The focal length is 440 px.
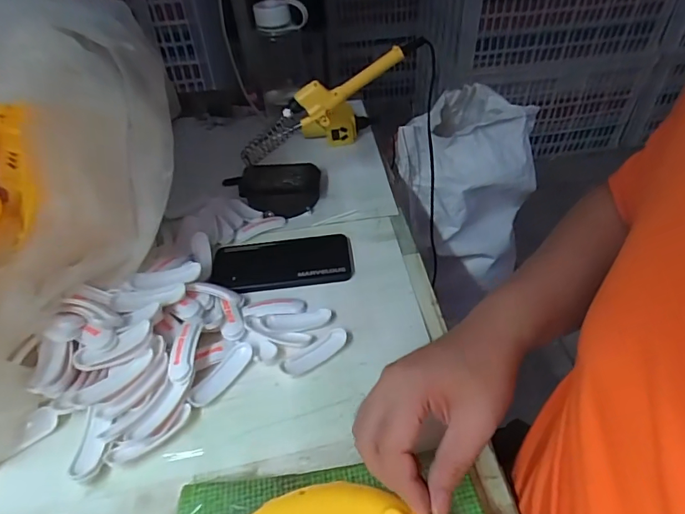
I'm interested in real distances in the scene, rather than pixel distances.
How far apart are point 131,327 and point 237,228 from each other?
0.194 meters

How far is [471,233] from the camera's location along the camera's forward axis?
800 mm

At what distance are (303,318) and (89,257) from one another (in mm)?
223

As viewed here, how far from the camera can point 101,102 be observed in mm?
347

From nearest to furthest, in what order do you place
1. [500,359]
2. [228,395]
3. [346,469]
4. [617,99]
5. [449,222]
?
[500,359], [346,469], [228,395], [449,222], [617,99]

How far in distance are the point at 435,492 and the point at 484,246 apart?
23.86 inches

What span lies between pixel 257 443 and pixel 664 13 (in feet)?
6.511

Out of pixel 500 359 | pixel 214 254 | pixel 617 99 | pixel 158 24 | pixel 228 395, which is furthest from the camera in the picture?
pixel 617 99

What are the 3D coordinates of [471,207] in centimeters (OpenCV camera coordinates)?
(22.7, -8.7, 76.7)

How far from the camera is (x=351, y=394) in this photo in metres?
0.402

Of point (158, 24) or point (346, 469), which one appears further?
point (158, 24)

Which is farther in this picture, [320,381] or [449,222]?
[449,222]

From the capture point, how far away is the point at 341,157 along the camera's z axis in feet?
2.335

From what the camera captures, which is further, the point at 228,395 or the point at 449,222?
the point at 449,222

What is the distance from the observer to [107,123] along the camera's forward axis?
1.208 ft

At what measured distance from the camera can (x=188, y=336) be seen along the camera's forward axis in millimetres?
419

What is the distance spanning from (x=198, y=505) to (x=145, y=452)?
0.070 meters

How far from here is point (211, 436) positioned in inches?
15.01

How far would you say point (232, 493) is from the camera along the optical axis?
0.332 m

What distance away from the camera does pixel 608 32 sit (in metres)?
1.585

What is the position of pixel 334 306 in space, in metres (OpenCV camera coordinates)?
(-0.009, 0.053, 0.476)

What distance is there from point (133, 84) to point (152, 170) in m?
0.078

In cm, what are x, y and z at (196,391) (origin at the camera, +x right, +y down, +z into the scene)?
(-13.1, 12.2, 40.4)
